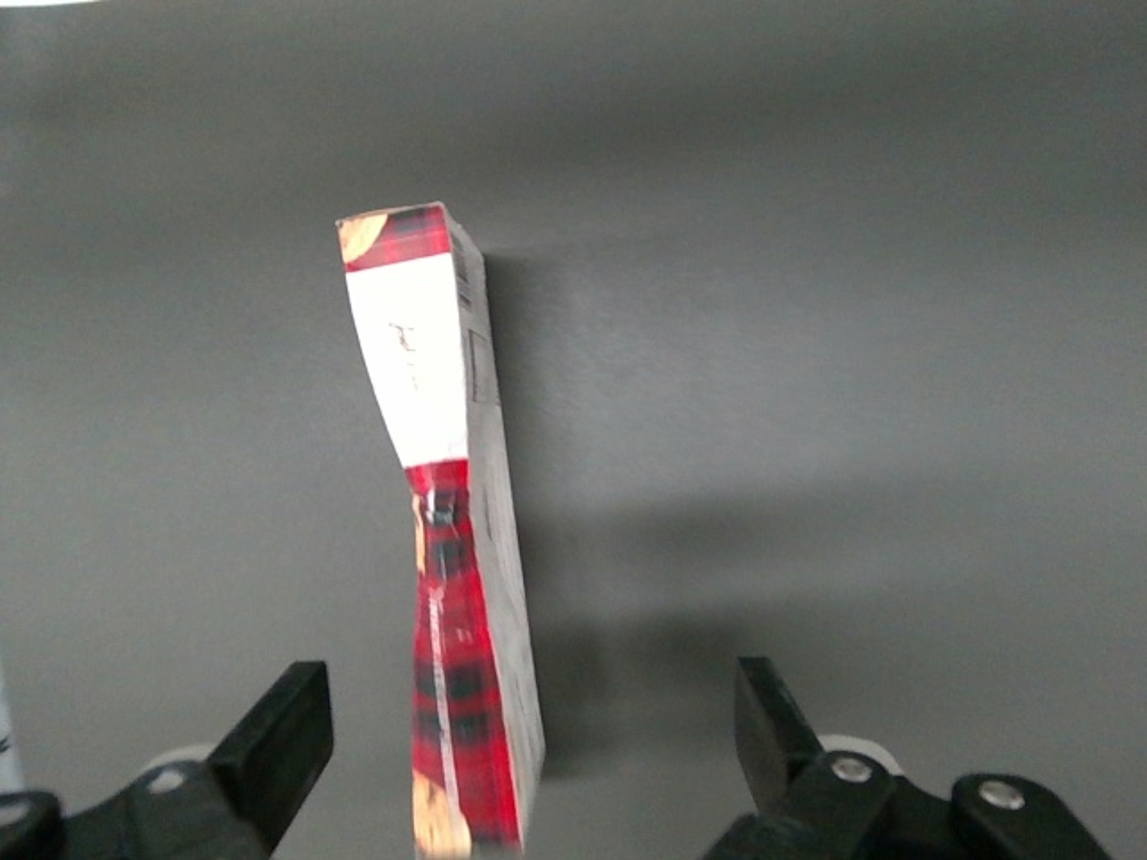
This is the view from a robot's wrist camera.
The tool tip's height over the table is 6.9 in.
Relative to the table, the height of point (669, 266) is 0.0 in.
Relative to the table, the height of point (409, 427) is 4.3 in.
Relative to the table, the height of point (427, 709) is 4.4 in.
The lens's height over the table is 13.2 in.
